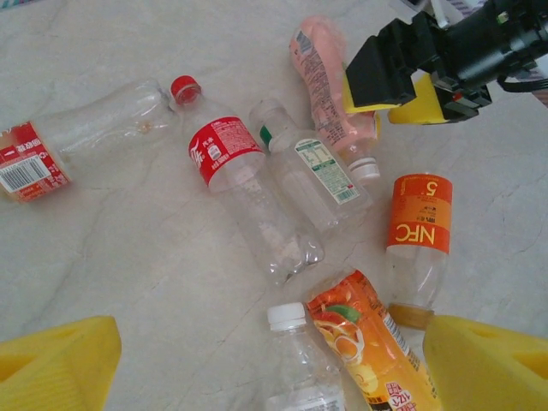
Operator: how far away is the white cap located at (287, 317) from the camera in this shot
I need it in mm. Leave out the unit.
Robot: 282
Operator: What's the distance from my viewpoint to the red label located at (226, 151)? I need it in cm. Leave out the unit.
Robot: 31
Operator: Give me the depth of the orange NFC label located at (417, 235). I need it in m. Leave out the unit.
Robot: 0.32
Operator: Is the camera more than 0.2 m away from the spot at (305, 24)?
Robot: Yes.
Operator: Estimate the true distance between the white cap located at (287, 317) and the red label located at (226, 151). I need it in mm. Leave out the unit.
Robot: 156
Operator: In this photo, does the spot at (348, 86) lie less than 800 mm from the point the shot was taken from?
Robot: Yes.
